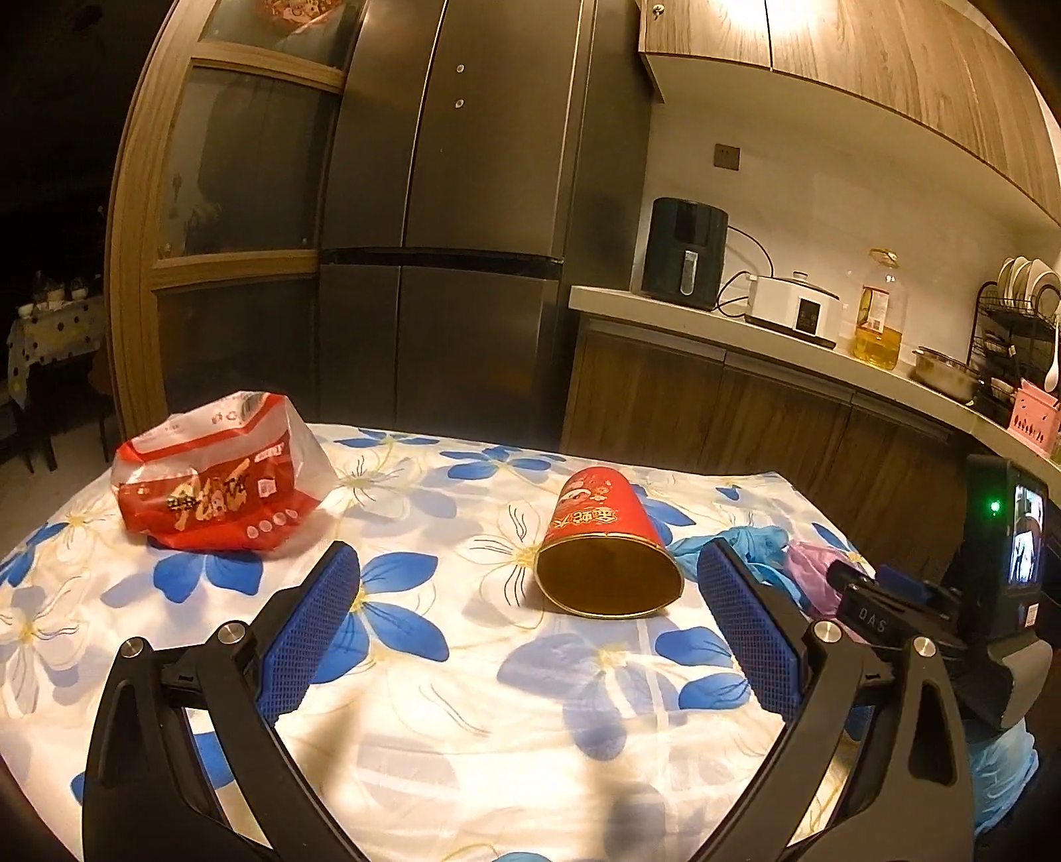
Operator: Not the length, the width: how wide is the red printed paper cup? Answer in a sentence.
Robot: I'd say 2.7 inches.
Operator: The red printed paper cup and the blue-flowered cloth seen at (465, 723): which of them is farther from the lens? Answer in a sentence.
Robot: It's the red printed paper cup.
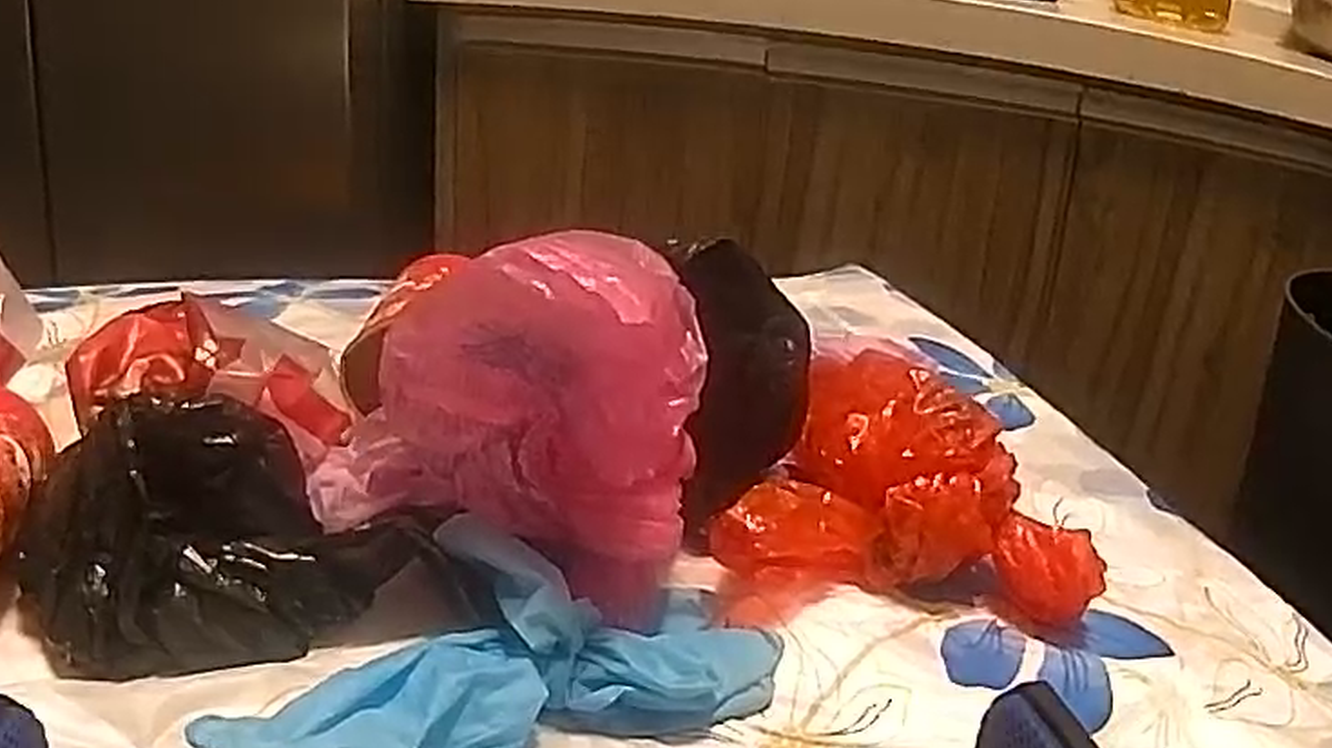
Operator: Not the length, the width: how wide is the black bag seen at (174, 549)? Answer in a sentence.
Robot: I'd say 3.4 inches.
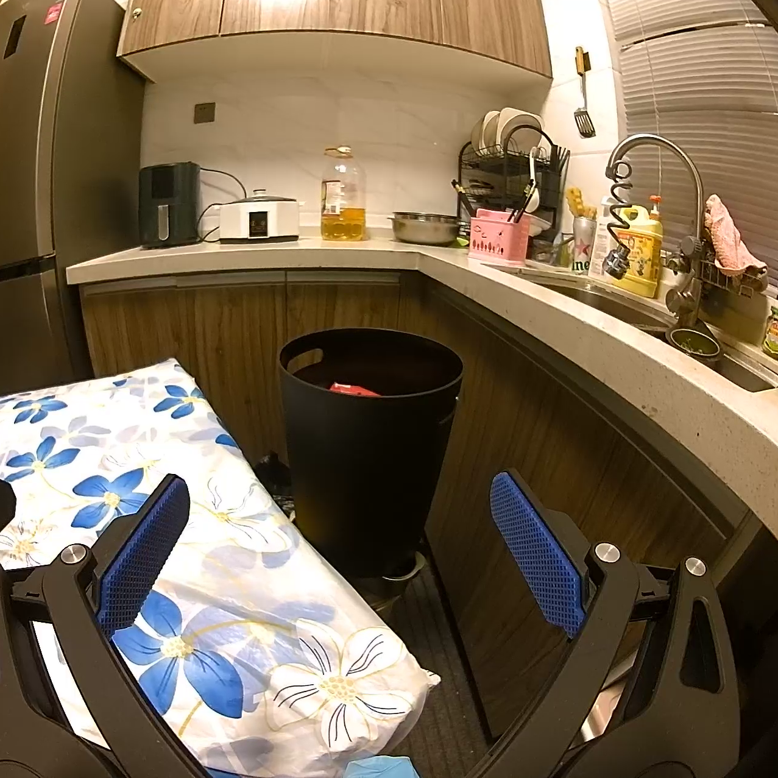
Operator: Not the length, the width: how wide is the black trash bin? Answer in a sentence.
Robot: I'd say 7.3 inches.
